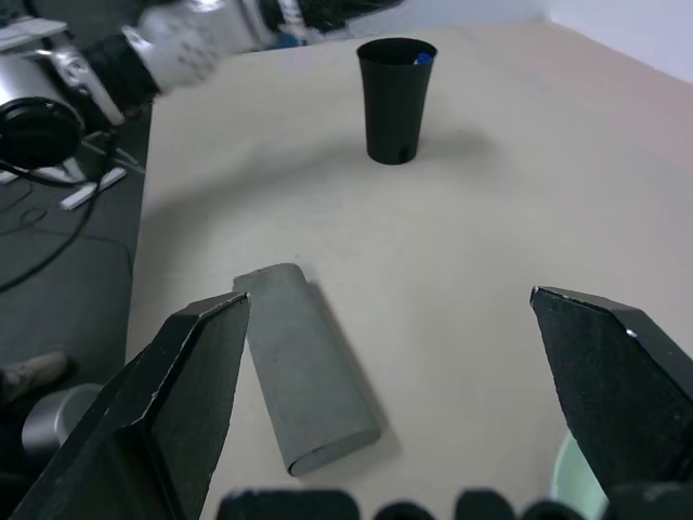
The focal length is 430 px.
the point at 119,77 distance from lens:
0.328 m.
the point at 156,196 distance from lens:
0.414 m.
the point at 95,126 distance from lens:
0.340 m.
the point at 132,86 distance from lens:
0.335 m.
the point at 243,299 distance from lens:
0.100 m.
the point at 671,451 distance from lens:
0.062 m.
